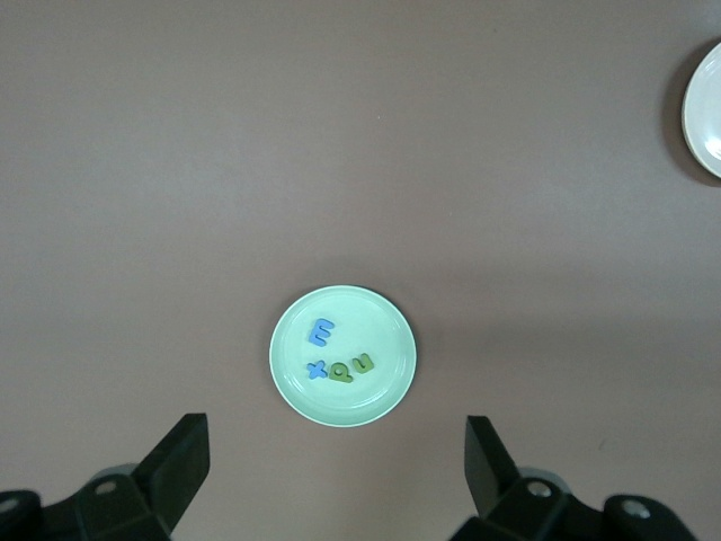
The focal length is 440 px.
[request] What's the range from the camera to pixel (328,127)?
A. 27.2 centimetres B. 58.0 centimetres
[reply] B. 58.0 centimetres
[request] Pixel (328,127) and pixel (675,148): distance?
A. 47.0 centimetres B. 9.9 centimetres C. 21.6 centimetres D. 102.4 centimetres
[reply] A. 47.0 centimetres
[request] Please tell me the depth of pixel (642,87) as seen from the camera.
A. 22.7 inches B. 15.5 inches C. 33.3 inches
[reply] A. 22.7 inches
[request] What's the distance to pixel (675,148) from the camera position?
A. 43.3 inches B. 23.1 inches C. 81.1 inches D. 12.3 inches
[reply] B. 23.1 inches
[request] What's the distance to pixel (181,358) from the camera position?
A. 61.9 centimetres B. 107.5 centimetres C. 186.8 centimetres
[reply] A. 61.9 centimetres
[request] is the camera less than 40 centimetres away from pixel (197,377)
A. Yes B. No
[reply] B. No
